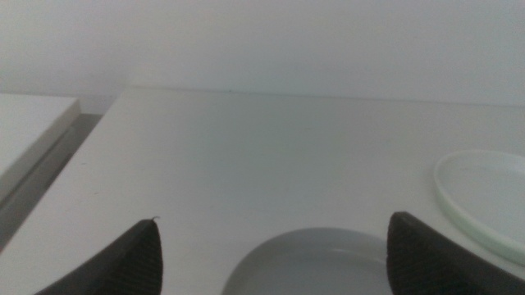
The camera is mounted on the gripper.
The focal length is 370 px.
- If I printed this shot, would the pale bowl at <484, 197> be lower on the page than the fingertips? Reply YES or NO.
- NO
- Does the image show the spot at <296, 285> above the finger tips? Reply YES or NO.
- NO
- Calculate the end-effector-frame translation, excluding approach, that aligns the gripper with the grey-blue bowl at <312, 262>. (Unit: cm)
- right: 4.0cm, down: 13.7cm
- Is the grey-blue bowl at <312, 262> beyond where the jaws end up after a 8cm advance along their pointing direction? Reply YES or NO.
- YES
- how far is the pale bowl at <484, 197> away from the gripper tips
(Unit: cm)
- 39.0cm
